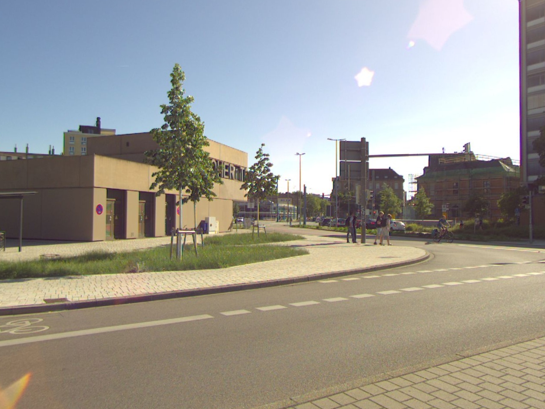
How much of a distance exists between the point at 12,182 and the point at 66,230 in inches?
199

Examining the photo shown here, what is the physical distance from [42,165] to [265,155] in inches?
517

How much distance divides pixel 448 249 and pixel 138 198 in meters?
18.2

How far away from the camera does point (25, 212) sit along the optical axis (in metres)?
23.8

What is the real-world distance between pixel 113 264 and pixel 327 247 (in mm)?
10334

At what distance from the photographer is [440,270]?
11538 mm

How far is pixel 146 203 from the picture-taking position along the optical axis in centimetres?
2756

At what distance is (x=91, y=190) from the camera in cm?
2230

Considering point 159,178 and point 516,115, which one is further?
point 516,115

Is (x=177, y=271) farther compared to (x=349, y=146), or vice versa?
(x=349, y=146)

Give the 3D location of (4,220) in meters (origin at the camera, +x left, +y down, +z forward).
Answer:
(16.14, 0.93, 24.41)

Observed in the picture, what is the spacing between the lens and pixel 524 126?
77795 mm

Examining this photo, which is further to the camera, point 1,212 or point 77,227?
point 1,212

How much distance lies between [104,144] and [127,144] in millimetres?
2224

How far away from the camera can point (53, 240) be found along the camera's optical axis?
2085 centimetres

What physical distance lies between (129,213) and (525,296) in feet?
71.5

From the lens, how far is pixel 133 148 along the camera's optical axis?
32313 mm

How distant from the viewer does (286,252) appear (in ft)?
54.3

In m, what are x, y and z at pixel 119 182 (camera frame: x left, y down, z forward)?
(9.02, -1.27, 24.53)

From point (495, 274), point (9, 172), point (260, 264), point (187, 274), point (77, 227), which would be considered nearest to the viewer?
point (187, 274)

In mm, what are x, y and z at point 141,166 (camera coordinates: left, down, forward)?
(8338, -2315, 26633)

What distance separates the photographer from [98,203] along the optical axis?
2290 centimetres

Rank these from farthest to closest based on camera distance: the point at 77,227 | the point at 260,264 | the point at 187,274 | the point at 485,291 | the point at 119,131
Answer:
1. the point at 119,131
2. the point at 77,227
3. the point at 260,264
4. the point at 187,274
5. the point at 485,291
